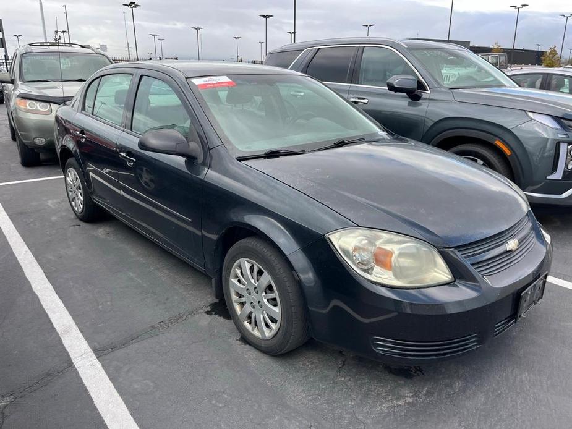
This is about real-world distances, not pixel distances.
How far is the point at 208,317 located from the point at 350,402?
120 cm

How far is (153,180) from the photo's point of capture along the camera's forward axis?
11.0 feet

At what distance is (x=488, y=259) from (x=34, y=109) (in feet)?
23.2

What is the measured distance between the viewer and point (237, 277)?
280 centimetres

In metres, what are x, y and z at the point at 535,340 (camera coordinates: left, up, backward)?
(-1.51, -0.77, -2.83)

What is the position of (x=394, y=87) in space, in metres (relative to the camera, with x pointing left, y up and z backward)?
(-1.14, 1.33, -4.89)

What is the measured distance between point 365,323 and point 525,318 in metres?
1.50

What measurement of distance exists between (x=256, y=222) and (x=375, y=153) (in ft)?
3.46

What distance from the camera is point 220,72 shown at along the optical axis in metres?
3.44

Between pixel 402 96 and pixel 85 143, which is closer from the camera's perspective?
pixel 85 143

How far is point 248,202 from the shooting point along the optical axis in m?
2.59

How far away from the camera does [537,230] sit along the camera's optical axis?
2.81 metres

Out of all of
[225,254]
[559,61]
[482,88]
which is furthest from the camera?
[559,61]

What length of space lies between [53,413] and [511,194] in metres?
2.77

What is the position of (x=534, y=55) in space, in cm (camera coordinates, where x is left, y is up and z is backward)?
(-3398, 2168, -6359)

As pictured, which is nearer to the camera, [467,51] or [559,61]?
[467,51]

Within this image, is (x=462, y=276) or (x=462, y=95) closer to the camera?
(x=462, y=276)

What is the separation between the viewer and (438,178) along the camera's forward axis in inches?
107

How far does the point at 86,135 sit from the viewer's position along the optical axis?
4309 millimetres

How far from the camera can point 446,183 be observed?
268 cm

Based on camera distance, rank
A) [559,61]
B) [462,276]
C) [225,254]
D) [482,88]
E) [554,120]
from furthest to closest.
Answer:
[559,61]
[482,88]
[554,120]
[225,254]
[462,276]

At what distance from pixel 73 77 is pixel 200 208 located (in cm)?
673

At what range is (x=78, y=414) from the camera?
7.47 feet
